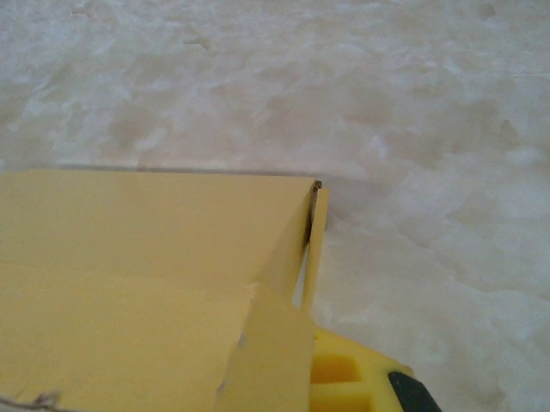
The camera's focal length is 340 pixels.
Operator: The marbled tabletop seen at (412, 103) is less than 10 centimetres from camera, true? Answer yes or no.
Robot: No
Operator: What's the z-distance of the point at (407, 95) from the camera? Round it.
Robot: Looks like 22 centimetres.
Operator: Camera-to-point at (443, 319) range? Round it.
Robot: It's 16 centimetres away.
